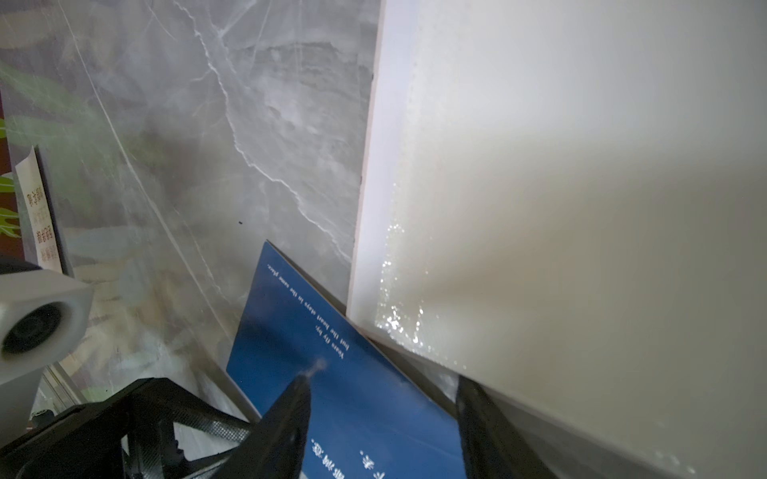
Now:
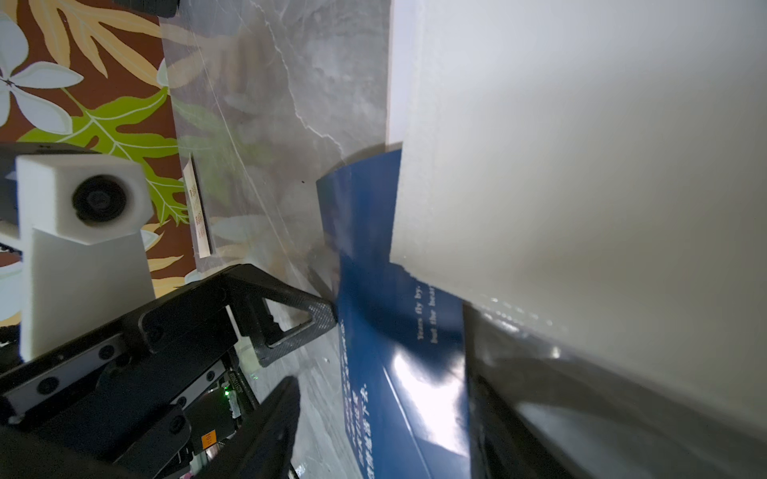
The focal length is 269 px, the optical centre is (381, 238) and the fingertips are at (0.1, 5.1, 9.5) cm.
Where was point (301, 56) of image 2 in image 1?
[249, 87]
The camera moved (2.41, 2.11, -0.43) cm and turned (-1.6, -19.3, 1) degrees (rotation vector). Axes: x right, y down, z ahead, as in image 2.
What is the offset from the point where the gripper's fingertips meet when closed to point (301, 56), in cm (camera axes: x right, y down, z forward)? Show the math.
Match in image 1: (249, 87)
Lens distortion: small
Corrected for the turn = (249, 87) rotated by (1.6, 19.3, -1) degrees = (345, 94)
Disparity in x = 345 − 301 = 44 px
Pixels from centre = 345 − 381 = -36 px
Depth = (focal length × move right − pixels from centre × move ahead) ÷ disparity = (269 × 2.41 − (-36) × (-0.43)) ÷ 44 = (648.29 − 15.48) ÷ 44 = 632.81 ÷ 44 = 14.4 cm
Right of the camera ≈ -4.3 cm
Down from the camera ≈ -9.1 cm
From the fingertips = (right, down, depth) − fingertips = (-4.3, -9.1, 14.4) − (0.1, 5.1, 9.5) = (-4.4, -14.2, 4.9) cm
Between the fingers? no
